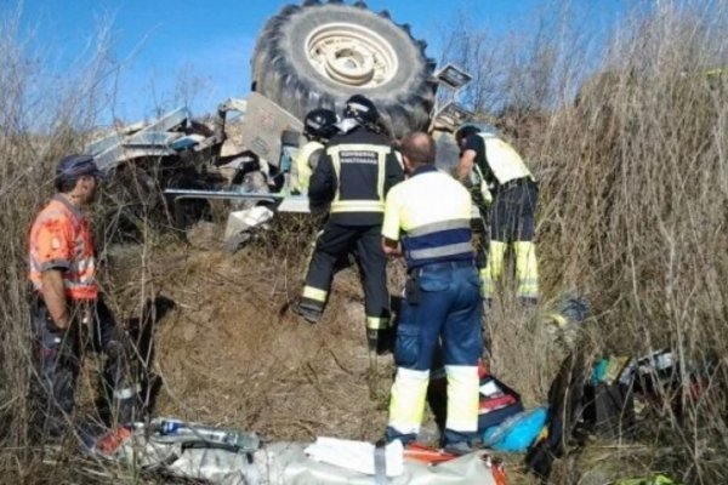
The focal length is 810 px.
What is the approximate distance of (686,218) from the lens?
3.94m

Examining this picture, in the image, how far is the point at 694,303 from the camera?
3.51m

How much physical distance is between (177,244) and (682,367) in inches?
181

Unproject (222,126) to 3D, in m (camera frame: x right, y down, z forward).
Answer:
(-1.41, -1.16, 8.09)

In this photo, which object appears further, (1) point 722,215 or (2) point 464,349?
(2) point 464,349

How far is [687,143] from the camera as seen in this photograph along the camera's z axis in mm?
5312

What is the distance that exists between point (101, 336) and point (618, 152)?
4.10 m

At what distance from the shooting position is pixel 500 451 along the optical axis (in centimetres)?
436

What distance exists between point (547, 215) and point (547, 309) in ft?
3.83

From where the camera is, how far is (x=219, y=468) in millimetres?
3697

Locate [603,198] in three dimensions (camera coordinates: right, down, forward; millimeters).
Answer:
(1923, -355, 6488)

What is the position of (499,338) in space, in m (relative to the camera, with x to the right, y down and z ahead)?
(0.87, 0.62, 5.21)

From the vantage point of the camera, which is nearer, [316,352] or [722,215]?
[722,215]

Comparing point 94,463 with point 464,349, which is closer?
point 94,463

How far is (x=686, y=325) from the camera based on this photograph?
348 cm

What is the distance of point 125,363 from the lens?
157 inches

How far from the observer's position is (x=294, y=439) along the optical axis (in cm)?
467

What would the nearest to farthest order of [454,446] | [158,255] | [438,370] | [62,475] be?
[62,475], [454,446], [438,370], [158,255]

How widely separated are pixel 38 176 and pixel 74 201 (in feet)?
4.38

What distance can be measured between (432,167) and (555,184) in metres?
2.57

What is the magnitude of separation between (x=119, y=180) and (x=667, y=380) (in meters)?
4.55

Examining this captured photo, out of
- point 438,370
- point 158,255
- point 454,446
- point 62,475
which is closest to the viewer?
point 62,475

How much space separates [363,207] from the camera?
5.83m
